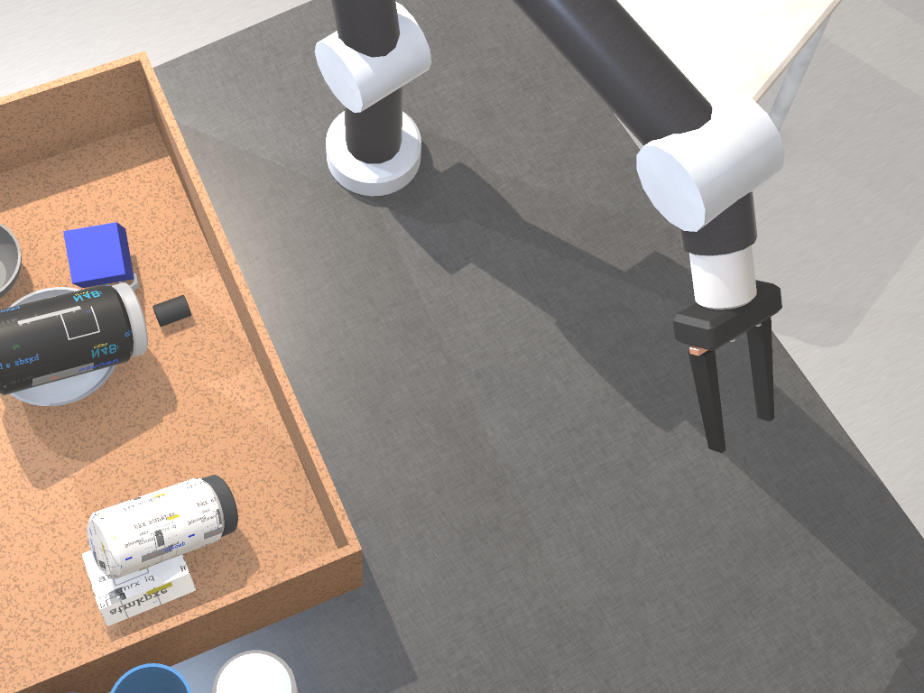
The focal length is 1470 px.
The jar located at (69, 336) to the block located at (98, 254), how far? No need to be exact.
about 12 cm
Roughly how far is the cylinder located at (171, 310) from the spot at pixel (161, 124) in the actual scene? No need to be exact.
about 22 cm
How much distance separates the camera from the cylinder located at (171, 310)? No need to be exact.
about 154 cm
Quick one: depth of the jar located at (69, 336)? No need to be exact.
about 142 cm
